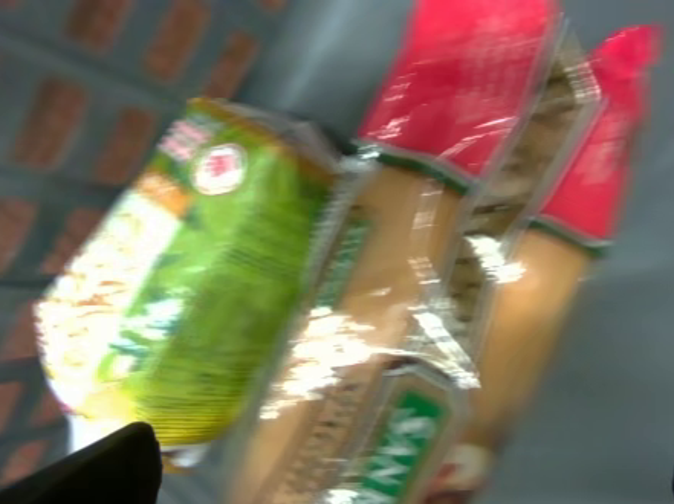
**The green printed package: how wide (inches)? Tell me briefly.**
Approximately 2.5 inches.

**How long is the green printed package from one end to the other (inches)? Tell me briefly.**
My estimate is 4.5 inches.

